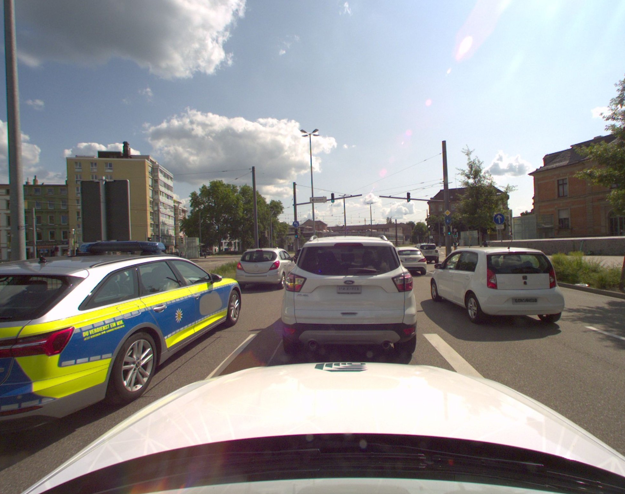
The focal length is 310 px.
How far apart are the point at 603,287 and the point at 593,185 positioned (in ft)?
10.2

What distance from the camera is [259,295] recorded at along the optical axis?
33.0 ft

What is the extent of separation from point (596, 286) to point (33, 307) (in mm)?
12603

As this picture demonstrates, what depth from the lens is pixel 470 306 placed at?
5.95 metres

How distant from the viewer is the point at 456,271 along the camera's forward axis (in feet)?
22.2

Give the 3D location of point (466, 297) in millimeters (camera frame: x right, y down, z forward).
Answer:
(3186, 1020, 6169)

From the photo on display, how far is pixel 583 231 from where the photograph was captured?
37373mm

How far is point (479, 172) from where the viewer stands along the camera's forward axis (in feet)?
62.5

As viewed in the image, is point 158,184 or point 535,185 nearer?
point 535,185

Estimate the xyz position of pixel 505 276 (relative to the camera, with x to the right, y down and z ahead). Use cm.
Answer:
(353, 53, 540)

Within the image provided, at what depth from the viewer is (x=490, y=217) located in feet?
60.9

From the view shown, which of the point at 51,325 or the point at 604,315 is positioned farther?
the point at 604,315

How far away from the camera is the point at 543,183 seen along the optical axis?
137 feet

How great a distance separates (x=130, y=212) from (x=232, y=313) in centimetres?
461

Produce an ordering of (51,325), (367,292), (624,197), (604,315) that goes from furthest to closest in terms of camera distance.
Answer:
(624,197), (604,315), (367,292), (51,325)

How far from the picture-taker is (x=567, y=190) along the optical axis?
3946cm

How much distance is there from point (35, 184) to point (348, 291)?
97934 millimetres

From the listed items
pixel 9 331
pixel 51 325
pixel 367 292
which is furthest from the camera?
pixel 367 292

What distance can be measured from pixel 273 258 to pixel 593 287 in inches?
399

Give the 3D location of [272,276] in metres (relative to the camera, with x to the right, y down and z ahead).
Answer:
(-1.32, 1.00, 10.80)

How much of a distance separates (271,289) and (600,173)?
10988 mm

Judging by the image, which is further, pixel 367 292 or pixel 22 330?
pixel 367 292

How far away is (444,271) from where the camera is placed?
24.2 ft
